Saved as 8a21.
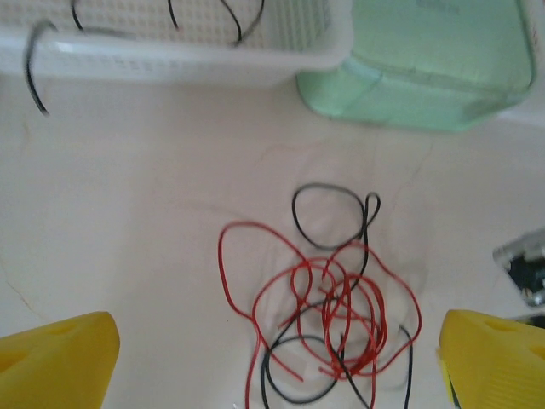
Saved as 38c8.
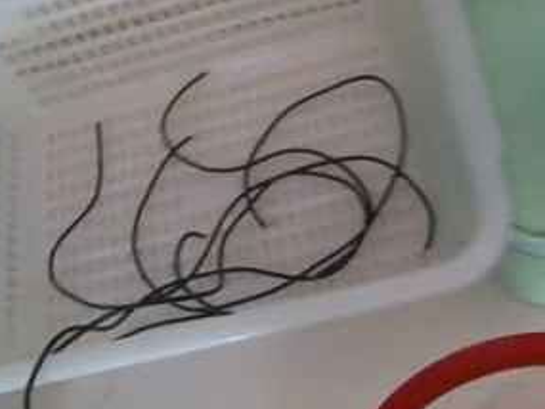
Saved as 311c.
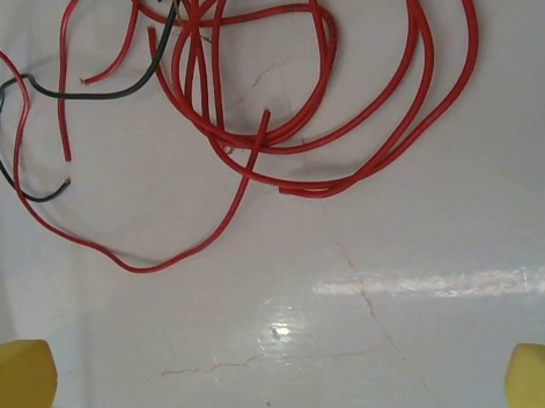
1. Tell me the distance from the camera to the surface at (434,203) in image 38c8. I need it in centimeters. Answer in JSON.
{"value_cm": 45.7}
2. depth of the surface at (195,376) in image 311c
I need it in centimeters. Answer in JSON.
{"value_cm": 28.8}
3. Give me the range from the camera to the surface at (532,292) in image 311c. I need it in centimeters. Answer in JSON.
{"value_cm": 16.4}
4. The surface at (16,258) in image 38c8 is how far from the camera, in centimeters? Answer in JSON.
{"value_cm": 52.1}
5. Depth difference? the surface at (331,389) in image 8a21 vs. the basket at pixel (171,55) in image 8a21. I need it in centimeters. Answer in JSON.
{"value_cm": 8.7}
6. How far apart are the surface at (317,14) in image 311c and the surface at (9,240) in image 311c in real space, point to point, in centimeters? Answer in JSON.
{"value_cm": 32.1}
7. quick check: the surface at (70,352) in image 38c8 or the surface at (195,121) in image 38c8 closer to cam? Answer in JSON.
{"value": "surface at (70,352) in image 38c8"}
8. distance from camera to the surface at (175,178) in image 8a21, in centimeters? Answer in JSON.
{"value_cm": 31.8}
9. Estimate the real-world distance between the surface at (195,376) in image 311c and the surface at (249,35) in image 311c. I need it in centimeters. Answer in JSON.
{"value_cm": 20.7}
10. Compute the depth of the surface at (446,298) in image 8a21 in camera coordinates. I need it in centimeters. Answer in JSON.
{"value_cm": 37.9}
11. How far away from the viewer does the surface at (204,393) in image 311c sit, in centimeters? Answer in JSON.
{"value_cm": 28.8}
